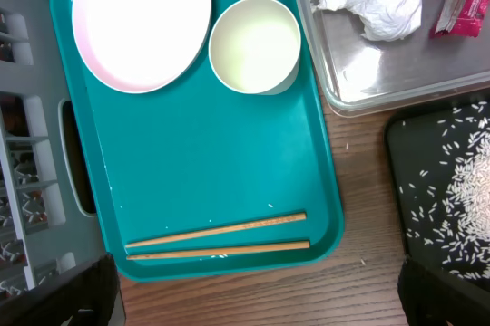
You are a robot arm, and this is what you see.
**In this frame rotated by 180 degrees, is the white cup to the right or left of the red wrapper?
1. left
2. right**
2

**Which direction, right or left in the image, do you nudge the white cup to move it nearer the tissue?
1. left
2. right**
2

**The pink plate at (139, 36) would end up on which side, left or right, if the picture were turned through 360°?
1. left
2. right**
1

